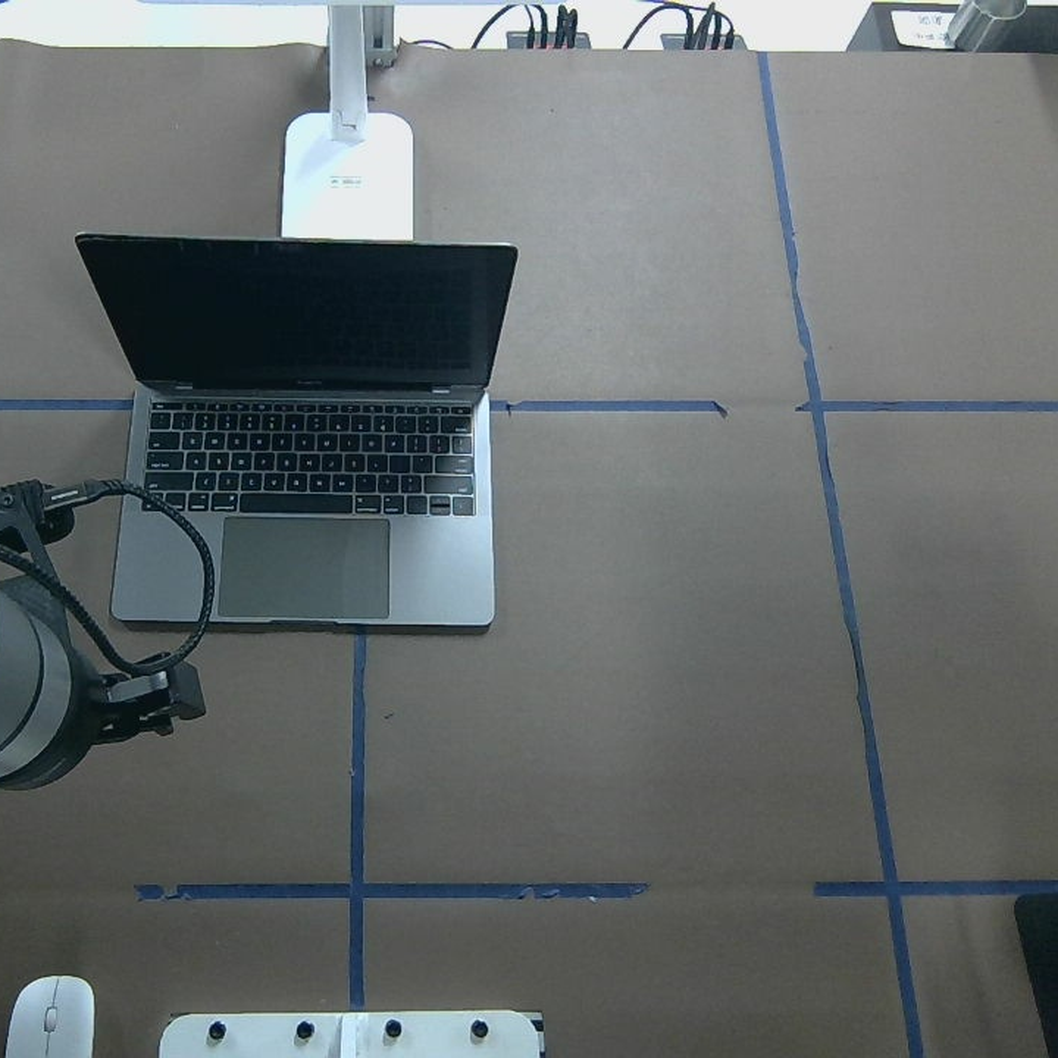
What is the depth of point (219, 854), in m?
0.765
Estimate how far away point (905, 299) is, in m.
0.940
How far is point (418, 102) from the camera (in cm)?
102.1
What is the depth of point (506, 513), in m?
0.866
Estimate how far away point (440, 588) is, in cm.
82.7
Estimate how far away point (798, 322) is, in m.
0.933
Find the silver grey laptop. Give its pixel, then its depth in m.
(310, 435), 0.877 m
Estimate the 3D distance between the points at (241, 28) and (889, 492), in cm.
86.9
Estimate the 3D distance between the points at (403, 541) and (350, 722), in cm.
15.2
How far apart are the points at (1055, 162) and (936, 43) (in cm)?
19.0
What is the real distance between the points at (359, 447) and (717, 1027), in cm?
51.5
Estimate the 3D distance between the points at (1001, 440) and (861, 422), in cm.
12.1
